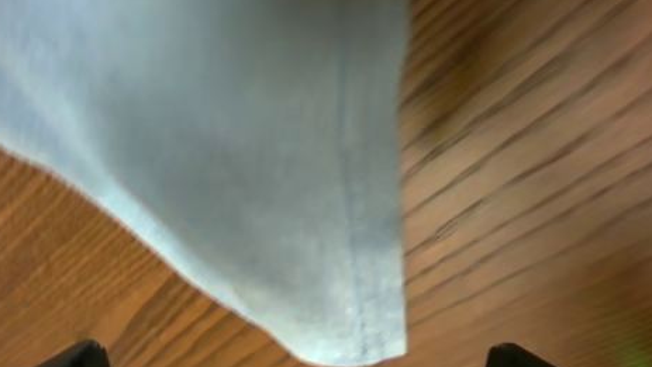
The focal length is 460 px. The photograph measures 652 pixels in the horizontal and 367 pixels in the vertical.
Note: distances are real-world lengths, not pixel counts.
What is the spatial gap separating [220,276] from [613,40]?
0.411ft

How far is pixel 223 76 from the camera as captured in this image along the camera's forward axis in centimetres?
11.0

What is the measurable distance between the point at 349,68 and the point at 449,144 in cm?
3.4

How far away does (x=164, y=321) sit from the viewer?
173 millimetres

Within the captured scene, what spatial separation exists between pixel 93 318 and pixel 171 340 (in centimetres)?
3.3

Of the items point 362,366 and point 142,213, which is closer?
point 142,213

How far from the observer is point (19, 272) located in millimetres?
165

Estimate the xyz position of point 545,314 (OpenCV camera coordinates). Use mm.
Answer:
(72, 43, 154)

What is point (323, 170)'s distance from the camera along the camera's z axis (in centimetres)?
12.7

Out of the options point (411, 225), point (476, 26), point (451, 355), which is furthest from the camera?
point (451, 355)

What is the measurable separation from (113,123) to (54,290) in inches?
3.56

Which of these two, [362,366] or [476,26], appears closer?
[476,26]

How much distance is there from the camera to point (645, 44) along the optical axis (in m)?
0.105

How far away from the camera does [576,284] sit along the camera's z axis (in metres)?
0.145

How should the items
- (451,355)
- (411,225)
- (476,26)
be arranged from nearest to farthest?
(476,26), (411,225), (451,355)

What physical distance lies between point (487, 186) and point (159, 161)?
0.091m

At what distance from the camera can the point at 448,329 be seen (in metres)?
0.162

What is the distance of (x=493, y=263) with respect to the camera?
143 millimetres

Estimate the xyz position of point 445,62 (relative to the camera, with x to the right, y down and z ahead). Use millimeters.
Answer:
(28, -28, 110)

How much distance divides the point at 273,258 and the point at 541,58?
9.1cm

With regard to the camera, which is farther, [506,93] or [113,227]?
[113,227]

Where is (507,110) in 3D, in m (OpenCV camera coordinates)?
(0.044, -0.018, 0.115)

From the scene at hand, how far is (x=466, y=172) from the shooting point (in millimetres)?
126
